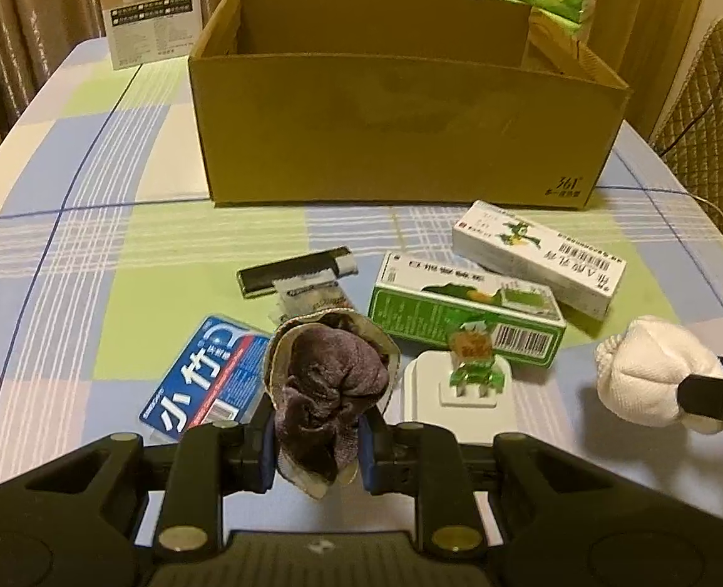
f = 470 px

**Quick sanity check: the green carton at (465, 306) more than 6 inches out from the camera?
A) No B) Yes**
B) Yes

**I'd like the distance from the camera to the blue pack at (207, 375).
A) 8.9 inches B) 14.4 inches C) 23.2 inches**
A) 8.9 inches

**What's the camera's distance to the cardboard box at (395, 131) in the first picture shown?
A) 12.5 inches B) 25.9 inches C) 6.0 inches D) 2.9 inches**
A) 12.5 inches

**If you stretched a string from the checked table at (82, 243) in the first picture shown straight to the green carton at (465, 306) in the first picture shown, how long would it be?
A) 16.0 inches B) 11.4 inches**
B) 11.4 inches

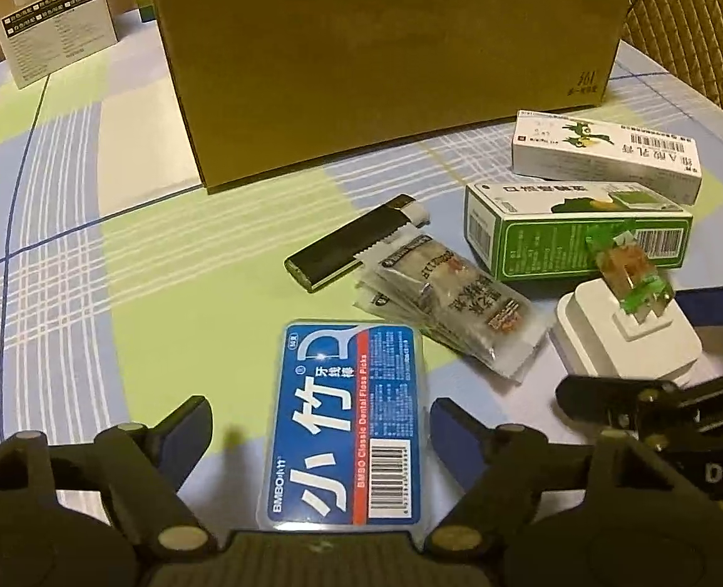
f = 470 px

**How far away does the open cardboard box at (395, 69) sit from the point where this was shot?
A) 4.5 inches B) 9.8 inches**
B) 9.8 inches

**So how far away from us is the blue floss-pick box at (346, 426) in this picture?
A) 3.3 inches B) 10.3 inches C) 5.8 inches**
C) 5.8 inches

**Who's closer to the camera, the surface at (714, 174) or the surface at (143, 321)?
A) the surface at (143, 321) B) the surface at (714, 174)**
A) the surface at (143, 321)

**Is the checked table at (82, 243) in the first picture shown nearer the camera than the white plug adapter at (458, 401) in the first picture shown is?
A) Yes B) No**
B) No

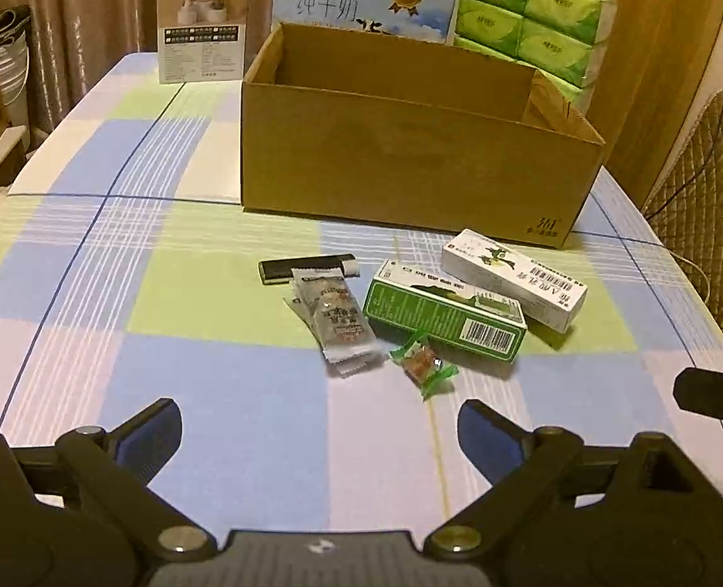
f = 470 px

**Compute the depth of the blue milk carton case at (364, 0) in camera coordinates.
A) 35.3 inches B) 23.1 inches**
B) 23.1 inches

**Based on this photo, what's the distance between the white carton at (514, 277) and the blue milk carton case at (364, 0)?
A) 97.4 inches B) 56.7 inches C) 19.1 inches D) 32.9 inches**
C) 19.1 inches

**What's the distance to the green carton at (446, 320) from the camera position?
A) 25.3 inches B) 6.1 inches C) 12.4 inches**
C) 12.4 inches

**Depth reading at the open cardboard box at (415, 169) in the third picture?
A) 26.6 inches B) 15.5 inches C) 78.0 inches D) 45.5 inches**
B) 15.5 inches

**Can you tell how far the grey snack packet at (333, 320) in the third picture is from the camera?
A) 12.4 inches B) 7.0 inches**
A) 12.4 inches

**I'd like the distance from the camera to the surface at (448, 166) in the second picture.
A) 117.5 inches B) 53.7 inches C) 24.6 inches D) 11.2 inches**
D) 11.2 inches

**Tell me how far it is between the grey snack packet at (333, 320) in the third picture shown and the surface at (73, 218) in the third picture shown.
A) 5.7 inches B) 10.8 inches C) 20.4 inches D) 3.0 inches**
B) 10.8 inches

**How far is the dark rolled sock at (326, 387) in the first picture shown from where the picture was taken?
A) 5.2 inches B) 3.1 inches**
A) 5.2 inches

